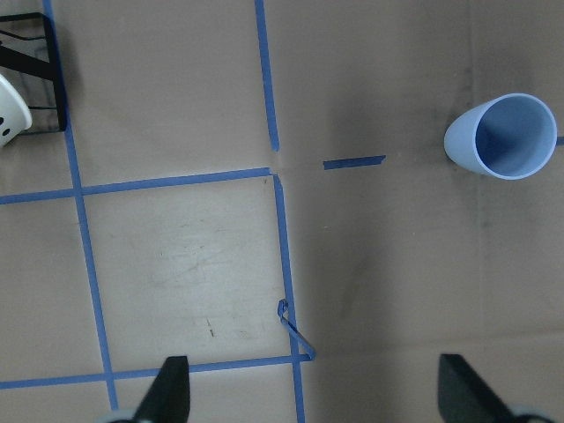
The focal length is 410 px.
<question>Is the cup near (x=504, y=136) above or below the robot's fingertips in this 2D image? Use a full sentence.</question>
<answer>In the 2D image, the cup near (x=504, y=136) is above the robot's fingertips.</answer>
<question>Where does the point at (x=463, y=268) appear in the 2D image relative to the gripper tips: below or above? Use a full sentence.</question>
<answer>In the 2D image, the point at (x=463, y=268) is above the gripper tips.</answer>
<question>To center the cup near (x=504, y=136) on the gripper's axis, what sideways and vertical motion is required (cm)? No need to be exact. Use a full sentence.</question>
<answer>Pointing the fingers straight at the cup near (x=504, y=136) calls for a shift of 23 cm to the right and 11 cm up.</answer>
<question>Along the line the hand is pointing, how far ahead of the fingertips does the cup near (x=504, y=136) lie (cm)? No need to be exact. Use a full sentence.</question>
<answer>In the pointing direction, the distance still to close between the jaws and the cup near (x=504, y=136) is 30 cm.</answer>
